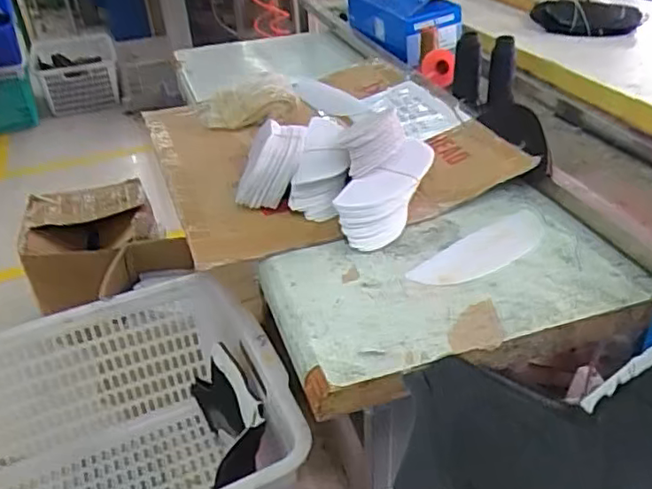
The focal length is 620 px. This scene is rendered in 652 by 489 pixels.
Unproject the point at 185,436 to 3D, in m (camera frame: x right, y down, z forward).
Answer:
(-0.235, 0.321, 1.041)

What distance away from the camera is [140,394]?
3.411 ft

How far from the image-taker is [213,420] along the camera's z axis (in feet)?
3.28

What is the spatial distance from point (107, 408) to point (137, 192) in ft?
3.19

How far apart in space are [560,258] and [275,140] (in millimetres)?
425

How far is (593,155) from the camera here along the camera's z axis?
0.92 meters

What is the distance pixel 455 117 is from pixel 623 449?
776 mm

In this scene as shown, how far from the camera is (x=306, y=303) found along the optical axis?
68.8cm

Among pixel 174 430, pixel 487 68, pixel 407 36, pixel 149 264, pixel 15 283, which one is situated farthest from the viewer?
pixel 15 283

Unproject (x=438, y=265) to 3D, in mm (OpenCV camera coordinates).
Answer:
(135, 25, 733)

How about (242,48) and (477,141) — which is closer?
(477,141)

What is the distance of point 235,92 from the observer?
1.11m

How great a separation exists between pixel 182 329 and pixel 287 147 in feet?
1.17

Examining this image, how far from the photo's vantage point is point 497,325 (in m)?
0.64

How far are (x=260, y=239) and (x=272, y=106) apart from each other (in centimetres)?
36.2

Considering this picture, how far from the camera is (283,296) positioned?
27.63 inches

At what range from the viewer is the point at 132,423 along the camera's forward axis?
40.92 inches

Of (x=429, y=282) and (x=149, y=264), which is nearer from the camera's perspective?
(x=429, y=282)

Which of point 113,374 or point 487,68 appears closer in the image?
point 113,374

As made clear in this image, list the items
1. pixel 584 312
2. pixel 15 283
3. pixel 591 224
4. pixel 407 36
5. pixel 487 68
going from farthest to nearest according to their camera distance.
pixel 15 283 → pixel 407 36 → pixel 487 68 → pixel 591 224 → pixel 584 312

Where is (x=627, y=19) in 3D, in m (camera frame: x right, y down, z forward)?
(0.609, -0.455, 1.234)

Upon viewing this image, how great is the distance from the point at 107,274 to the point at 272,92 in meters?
0.77

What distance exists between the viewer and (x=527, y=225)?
0.79 meters
